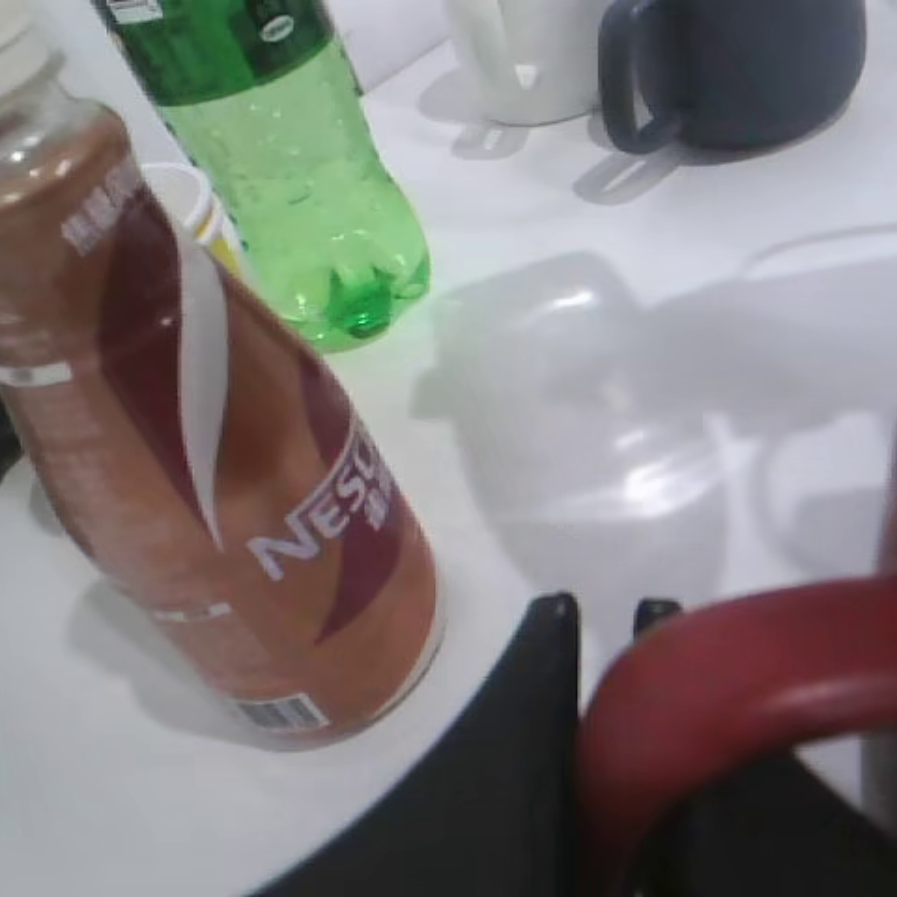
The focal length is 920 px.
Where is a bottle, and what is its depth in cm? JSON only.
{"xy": [206, 458], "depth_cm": 15.6}
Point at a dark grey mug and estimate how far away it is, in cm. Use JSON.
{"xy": [729, 73], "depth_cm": 33.5}
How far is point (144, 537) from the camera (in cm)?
16.0
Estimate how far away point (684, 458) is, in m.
0.244
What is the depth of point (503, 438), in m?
0.268
